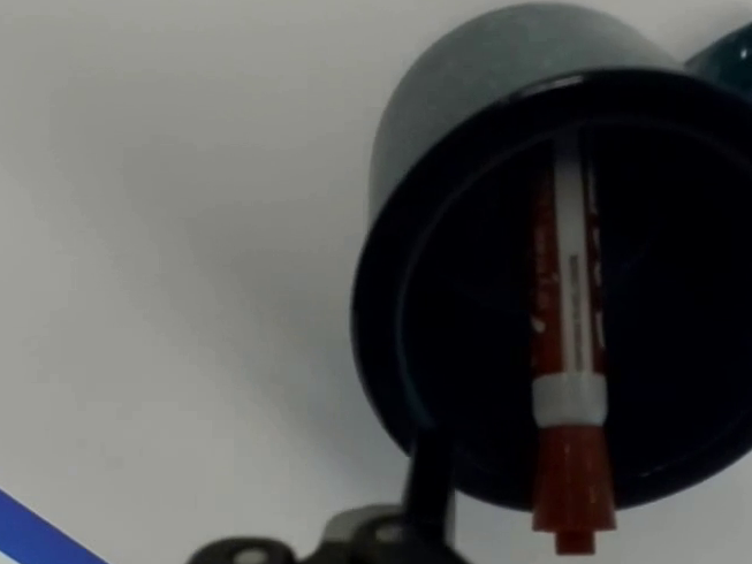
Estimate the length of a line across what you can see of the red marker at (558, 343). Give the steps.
True size: about 1.6 cm
Opposite edges: (532, 343), (603, 343)
Size in the image = 603 - 532 = 71 px
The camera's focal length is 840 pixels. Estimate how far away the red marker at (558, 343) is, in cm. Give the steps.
Depth = focal length * true size / size in the image = 840 * 1.6 / 71 = 18.9 cm
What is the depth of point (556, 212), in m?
0.20
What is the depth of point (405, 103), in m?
0.21
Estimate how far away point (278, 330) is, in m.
0.27
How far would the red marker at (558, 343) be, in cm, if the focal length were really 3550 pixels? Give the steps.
Depth = focal length * true size / size in the image = 3550 * 1.6 / 71 = 80.0 cm
